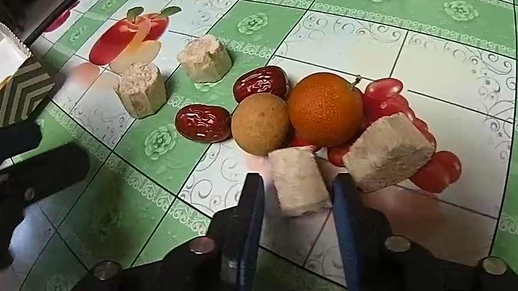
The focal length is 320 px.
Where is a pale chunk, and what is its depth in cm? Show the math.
Pixel: (299, 187)
Endpoints: (289, 147), (307, 213)
Apparent span = √((307 - 289)² + (213 - 147)²) = 68 px
Actual span ≈ 2.6 cm
Depth = focal length · actual span / apparent span = 320 · 2.6 / 68 = 12.2 cm
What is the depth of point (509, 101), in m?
0.136
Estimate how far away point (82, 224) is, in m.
0.137
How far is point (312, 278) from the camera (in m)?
0.109
